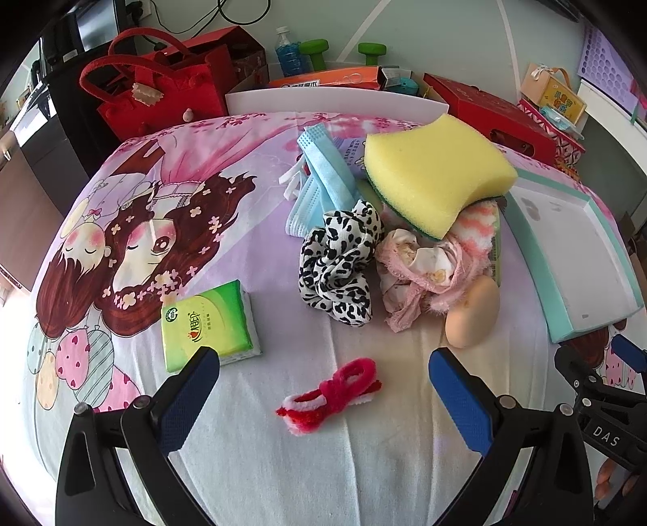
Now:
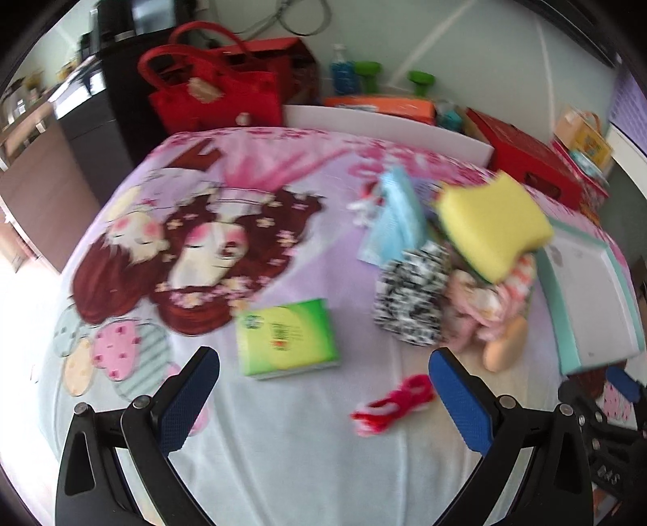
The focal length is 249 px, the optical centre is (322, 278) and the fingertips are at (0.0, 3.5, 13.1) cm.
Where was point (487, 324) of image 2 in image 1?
[436, 290]
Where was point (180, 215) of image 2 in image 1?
[120, 219]
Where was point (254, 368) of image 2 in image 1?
[172, 363]
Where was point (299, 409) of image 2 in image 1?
[226, 405]
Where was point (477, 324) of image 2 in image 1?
[424, 291]
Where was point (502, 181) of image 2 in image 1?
[441, 120]
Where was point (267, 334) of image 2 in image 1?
[184, 326]
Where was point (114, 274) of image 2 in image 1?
[67, 287]
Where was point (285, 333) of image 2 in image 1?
[199, 323]
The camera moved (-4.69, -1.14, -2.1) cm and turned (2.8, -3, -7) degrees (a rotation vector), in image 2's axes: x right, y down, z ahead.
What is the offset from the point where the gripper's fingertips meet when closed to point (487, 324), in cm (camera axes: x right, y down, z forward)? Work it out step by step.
In image 1: (436, 290)
Lens distortion: too large to triangulate
Depth by eye ≈ 13.8 cm
Right of the camera ≈ 11.1 cm
Down from the camera ≈ 3.1 cm
Offset = (right, down, depth) - fingertips = (11.1, 3.1, 13.8) - (0.0, 3.5, 13.1) = (11.1, -0.4, 0.7) cm
Is that point where the fingertips would close? no
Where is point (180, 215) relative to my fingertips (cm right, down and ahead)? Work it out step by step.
In image 1: (120, 219)
Lens distortion: too large to triangulate
Depth by eye ≈ 24.5 cm
Right of the camera ≈ -16.2 cm
Down from the camera ≈ -7.2 cm
Offset = (right, down, depth) - fingertips = (-16.2, -7.2, 24.5) - (0.0, 3.5, 13.1) = (-16.2, -10.7, 11.4) cm
Is that point where the fingertips would close? no
